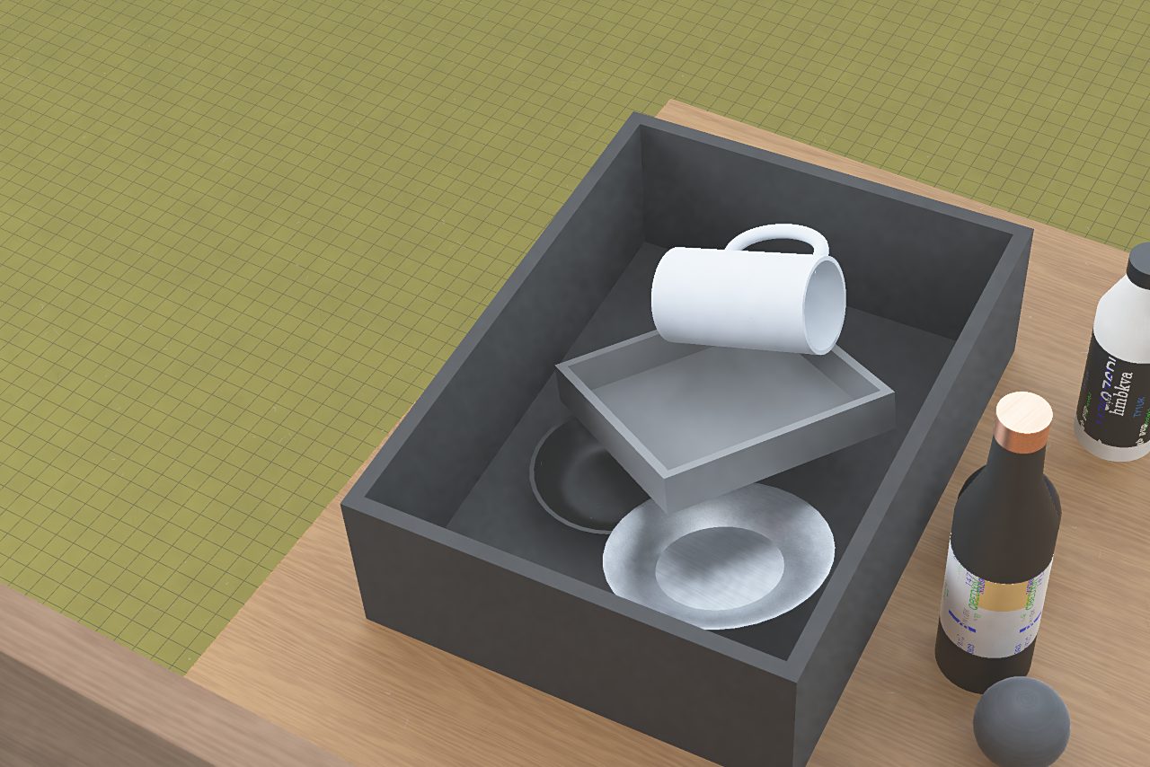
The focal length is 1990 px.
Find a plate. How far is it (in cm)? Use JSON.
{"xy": [721, 557], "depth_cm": 127.3}
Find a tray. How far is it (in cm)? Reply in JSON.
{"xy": [719, 411], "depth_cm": 134.4}
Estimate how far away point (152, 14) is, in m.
2.739
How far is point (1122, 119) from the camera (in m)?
2.484
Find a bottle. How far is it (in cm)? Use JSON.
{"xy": [1000, 554], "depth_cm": 112.7}
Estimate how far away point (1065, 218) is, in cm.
237.0
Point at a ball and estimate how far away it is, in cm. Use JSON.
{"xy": [1021, 723], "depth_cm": 115.4}
